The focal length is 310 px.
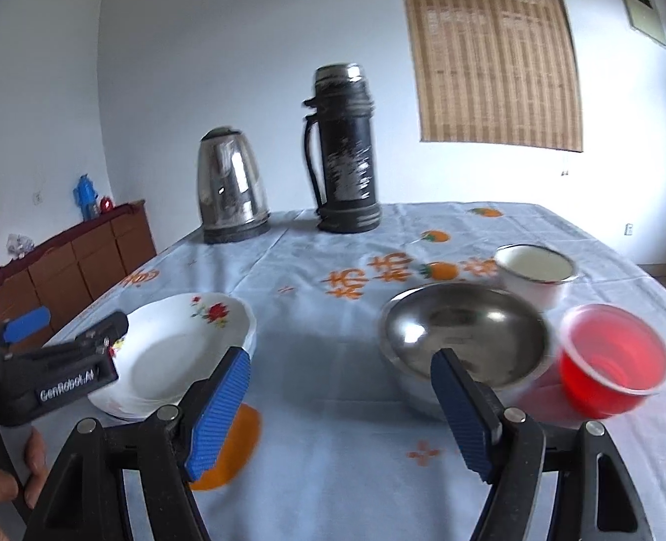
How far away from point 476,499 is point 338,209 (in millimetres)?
528

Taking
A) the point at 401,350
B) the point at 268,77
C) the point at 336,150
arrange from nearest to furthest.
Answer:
the point at 401,350 < the point at 336,150 < the point at 268,77

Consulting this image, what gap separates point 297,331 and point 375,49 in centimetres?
182.5

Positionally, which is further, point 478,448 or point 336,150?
point 336,150

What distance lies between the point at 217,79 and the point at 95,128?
1.364m

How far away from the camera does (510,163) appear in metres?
1.614

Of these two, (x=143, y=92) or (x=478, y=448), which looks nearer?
(x=478, y=448)

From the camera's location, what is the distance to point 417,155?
5.631 ft

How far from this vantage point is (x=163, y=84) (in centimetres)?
172.2

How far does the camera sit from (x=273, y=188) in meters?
1.956

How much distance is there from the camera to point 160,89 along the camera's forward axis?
174.2 centimetres

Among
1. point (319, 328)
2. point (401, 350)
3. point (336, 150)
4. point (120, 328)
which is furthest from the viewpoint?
point (336, 150)

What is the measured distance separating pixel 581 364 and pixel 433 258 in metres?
0.314

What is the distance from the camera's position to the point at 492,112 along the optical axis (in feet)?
4.997

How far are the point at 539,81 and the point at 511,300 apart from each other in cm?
204.9

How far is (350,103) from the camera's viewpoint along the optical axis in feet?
1.623

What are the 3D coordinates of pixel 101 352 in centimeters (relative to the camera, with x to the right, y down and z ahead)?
(-12.4, 4.4, 12.4)

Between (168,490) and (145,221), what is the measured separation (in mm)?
2687

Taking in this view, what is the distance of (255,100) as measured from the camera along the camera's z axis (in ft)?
5.615

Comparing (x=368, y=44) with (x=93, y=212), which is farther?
(x=93, y=212)

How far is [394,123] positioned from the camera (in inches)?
65.20

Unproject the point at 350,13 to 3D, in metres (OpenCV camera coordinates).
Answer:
(0.097, -1.578, 1.371)

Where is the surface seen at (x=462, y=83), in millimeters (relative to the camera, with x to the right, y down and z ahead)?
(791, -1153, 1489)
